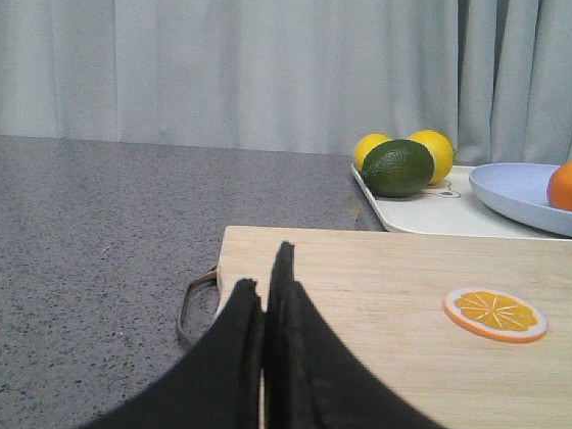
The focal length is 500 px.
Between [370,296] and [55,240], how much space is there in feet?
0.855

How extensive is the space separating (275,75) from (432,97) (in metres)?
0.240

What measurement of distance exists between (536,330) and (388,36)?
0.544m

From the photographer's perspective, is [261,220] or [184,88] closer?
[261,220]

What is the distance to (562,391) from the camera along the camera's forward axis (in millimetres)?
249

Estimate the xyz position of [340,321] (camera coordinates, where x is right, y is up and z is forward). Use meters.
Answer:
(0.032, -0.062, 0.293)

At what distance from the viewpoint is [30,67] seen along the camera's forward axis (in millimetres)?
707

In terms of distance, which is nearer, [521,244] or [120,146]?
[521,244]

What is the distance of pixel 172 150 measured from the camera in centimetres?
74.8

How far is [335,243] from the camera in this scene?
0.402 metres

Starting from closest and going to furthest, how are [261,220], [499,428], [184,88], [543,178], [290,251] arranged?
[290,251], [499,428], [261,220], [543,178], [184,88]

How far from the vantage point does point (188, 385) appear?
7.3 centimetres

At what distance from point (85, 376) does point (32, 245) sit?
0.607 feet

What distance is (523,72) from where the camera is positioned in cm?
75.8

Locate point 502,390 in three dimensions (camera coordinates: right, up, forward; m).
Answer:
(0.103, -0.084, 0.246)

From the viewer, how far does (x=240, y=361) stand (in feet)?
0.269

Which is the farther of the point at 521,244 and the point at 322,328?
the point at 521,244

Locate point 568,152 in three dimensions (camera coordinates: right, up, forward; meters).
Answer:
(0.448, 0.099, 0.812)

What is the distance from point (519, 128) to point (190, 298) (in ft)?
2.152

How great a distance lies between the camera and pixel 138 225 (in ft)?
1.489

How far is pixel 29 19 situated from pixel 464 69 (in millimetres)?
625

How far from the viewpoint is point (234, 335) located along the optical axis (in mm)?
92

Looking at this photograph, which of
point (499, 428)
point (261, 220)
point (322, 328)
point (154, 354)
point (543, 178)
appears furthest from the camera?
point (543, 178)
